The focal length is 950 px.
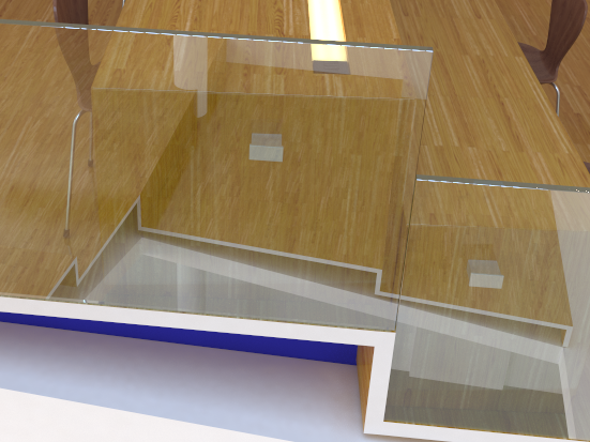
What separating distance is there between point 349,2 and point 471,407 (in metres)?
1.17

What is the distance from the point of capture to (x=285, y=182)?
7.31ft

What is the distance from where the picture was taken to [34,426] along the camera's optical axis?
2653mm

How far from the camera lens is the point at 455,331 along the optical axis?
2.43 m

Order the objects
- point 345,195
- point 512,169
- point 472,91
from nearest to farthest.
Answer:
point 345,195 → point 512,169 → point 472,91

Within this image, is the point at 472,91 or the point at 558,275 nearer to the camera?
the point at 558,275

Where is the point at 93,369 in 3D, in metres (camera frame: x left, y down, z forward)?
(0.58, 0.43, 2.70)

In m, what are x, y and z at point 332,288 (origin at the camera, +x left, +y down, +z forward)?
(-0.09, 0.17, 2.39)

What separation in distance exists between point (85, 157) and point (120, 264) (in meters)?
0.32

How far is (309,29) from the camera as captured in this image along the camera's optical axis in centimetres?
253

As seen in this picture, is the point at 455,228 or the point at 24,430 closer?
the point at 455,228

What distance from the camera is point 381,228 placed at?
2.28 m

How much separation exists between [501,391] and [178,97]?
115cm

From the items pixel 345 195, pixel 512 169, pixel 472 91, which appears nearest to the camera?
pixel 345 195

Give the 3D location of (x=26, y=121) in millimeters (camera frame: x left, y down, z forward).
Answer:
(628, -233, 2180)

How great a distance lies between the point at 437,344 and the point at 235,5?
3.54 ft

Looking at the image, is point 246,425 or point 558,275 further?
point 246,425

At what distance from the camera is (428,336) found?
96.4 inches

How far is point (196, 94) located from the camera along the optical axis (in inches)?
83.3

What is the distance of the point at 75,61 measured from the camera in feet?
6.86

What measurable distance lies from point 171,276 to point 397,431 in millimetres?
769

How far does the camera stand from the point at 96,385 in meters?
2.65

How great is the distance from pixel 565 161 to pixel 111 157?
125 centimetres
